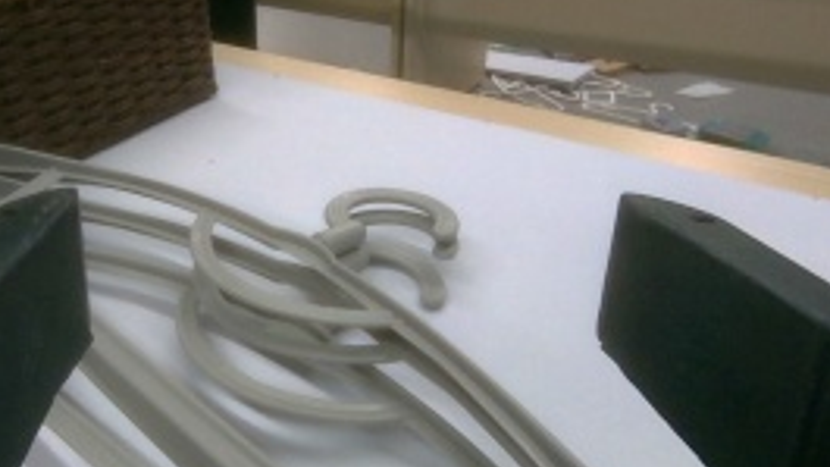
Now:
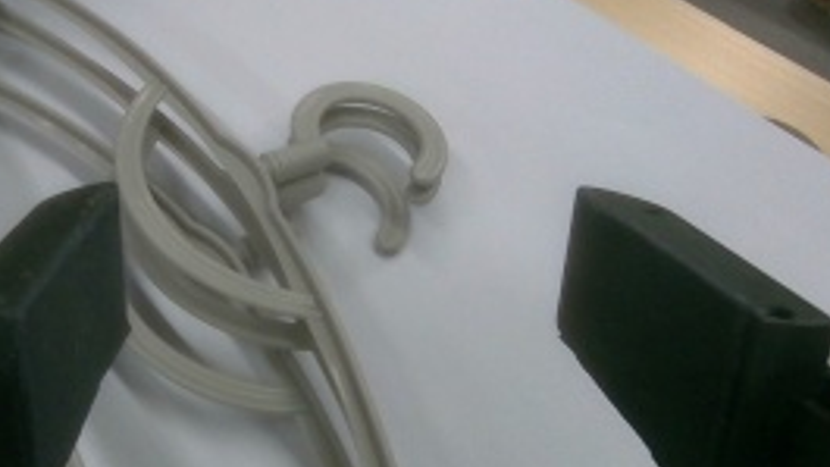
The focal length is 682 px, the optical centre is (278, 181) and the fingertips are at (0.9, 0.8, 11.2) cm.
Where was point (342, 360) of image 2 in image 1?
[441, 350]
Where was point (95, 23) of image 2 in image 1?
[141, 183]
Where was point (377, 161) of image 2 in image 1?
[402, 249]
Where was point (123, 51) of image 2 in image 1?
[170, 197]
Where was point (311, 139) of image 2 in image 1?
[346, 222]
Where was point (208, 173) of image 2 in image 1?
[272, 269]
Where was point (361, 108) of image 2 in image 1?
[377, 207]
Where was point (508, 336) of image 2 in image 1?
[555, 361]
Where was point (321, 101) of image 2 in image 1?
[343, 202]
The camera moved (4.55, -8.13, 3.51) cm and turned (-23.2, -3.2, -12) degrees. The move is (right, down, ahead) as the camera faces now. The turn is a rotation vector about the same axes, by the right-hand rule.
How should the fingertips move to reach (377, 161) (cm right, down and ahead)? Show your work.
Same point in image 1: (402, 249)
Lens distortion: small
Without the rotation = (402, 249) rotated by (23.2, 3.2, 12) degrees = (459, -2)
Parallax in y = -2 - 161 = -163 px
Pixels from centre = -2 - 181 = -183 px
Depth = (focal length × move down - pixels from centre × move ahead) / parallax = (682 × (-8.13) - (-183) × 3.51) / (-163) = (-5544.66 - (-642.33)) / (-163) = -4902.33 / (-163) = 30.1 cm
Right of the camera = (x - centre x) × depth / focal length = (377 - 278) × 30.1 / 682 = 4.4 cm
Down from the camera = (y - centre y) × depth / focal length = (161 - 181) × 30.1 / 682 = -0.9 cm
Offset = (right, down, depth) - fingertips = (4.4, -0.9, 30.1) - (0.9, 0.8, 11.2) = (3.5, -1.7, 18.9) cm
Between the fingers? no
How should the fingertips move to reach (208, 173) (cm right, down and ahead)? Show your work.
Same point in image 1: (272, 269)
Lens distortion: small
Without the rotation = (272, 269) rotated by (23.2, 3.2, 12) degrees = (322, -10)
Parallax in y = -10 - 173 = -183 px
Pixels from centre = -10 - 181 = -191 px
Depth = (focal length × move down - pixels from centre × move ahead) / parallax = (682 × (-8.13) - (-191) × 3.51) / (-183) = (-5544.66 - (-670.41)) / (-183) = -4874.25 / (-183) = 26.6 cm
Right of the camera = (x - centre x) × depth / focal length = (208 - 278) × 26.6 / 682 = -2.7 cm
Down from the camera = (y - centre y) × depth / focal length = (173 - 181) × 26.6 / 682 = -0.3 cm
Offset = (right, down, depth) - fingertips = (-2.7, -0.3, 26.6) - (0.9, 0.8, 11.2) = (-3.6, -1.1, 15.4) cm
Between the fingers? no
